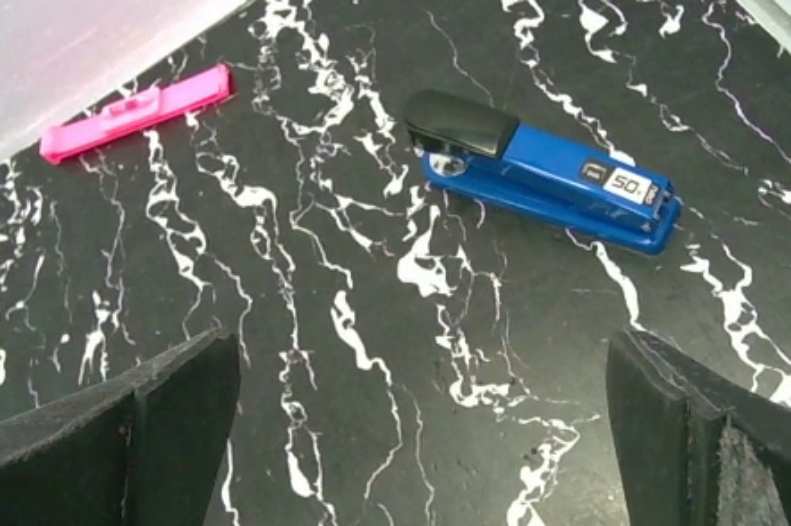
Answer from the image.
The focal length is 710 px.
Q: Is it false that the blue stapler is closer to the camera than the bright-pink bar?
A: no
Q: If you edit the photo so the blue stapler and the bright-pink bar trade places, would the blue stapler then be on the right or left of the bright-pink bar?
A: left
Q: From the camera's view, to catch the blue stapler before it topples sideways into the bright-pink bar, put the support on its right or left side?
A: left
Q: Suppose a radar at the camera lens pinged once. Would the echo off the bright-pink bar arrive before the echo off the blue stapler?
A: no
